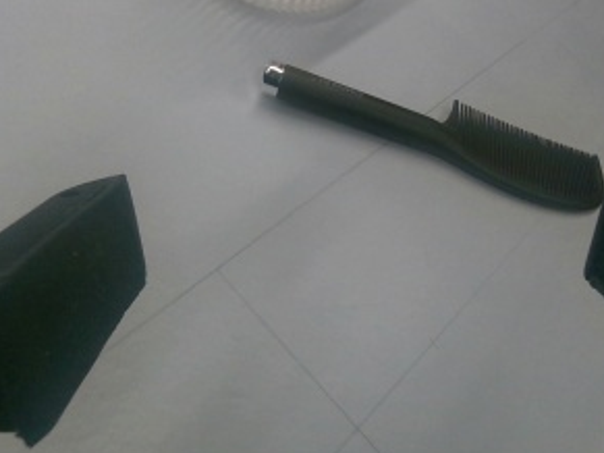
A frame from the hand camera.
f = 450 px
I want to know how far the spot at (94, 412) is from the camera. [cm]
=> 17.7 centimetres.
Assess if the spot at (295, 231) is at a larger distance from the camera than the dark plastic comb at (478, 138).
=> No.
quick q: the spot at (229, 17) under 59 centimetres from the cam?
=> Yes.
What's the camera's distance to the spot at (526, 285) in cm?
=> 23.1 centimetres.
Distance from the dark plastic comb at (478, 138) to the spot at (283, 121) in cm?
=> 11.4 centimetres.
